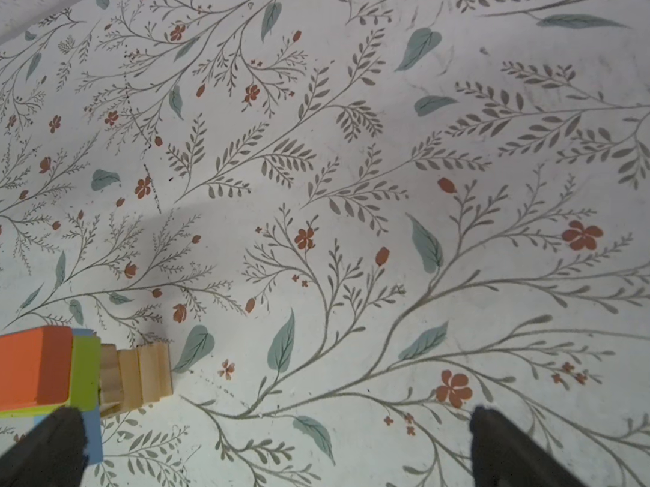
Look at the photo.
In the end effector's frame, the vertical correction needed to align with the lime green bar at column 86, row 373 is 56mm down.
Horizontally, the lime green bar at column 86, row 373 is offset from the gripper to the left.
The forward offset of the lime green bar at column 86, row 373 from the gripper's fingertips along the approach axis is 66mm.
